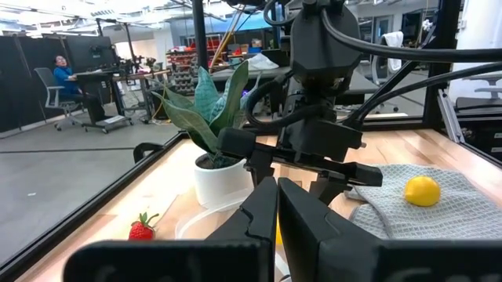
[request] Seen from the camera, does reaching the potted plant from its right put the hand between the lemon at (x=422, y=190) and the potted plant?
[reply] yes
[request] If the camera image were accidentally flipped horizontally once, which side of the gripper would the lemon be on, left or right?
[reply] left
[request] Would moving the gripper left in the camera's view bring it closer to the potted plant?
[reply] yes
